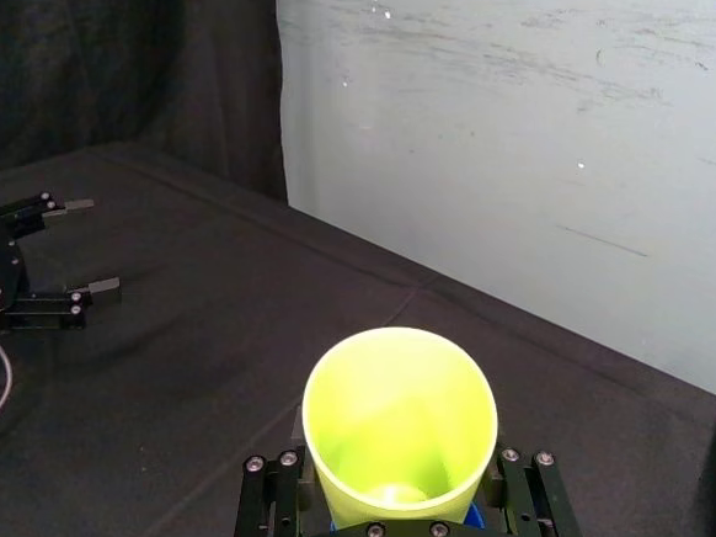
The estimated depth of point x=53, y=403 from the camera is 13.7 in.
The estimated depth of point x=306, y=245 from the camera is 20.6 in.
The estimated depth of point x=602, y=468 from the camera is 12.2 in.
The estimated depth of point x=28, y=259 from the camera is 19.5 in.
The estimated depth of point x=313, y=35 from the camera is 31.4 in.
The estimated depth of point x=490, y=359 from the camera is 15.3 in.
